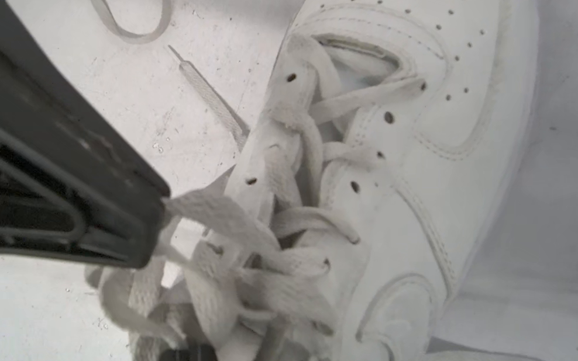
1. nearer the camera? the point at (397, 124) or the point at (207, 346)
The point at (207, 346).
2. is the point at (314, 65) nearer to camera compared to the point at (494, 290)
Yes.
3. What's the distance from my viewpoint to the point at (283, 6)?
0.224 m.
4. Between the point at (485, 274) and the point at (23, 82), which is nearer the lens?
The point at (23, 82).
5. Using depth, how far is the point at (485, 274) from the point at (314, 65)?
0.114 m.
